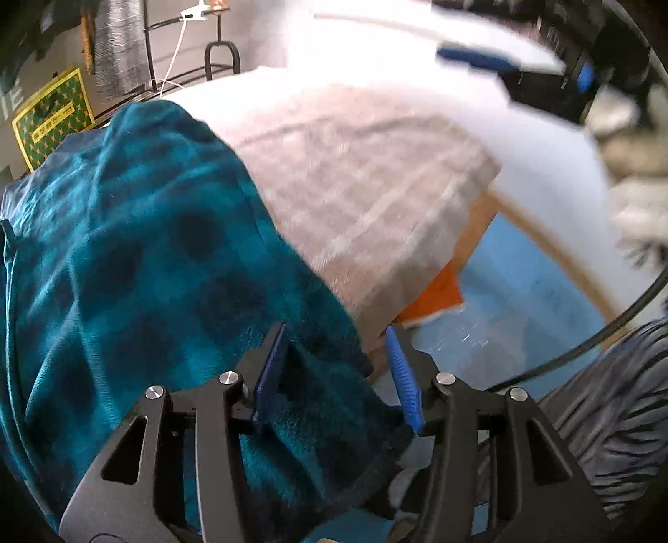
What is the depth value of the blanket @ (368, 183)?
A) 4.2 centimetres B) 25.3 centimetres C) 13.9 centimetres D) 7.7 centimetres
B
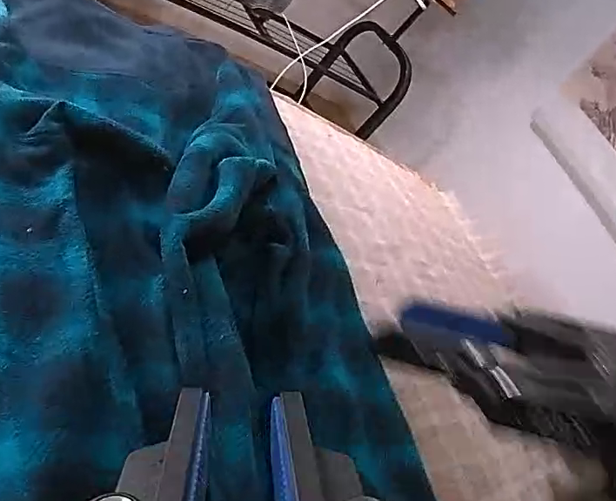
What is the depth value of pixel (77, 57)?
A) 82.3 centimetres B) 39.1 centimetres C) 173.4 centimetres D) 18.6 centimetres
B
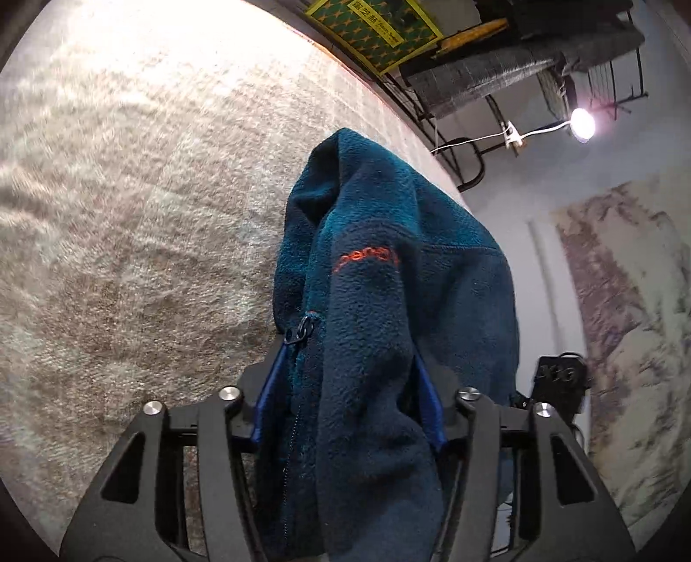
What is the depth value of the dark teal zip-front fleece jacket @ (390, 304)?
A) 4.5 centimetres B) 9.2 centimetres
B
